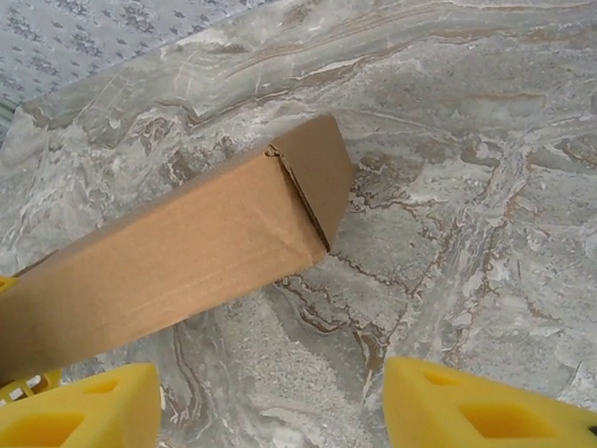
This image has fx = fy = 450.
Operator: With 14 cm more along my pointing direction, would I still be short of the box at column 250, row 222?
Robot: no
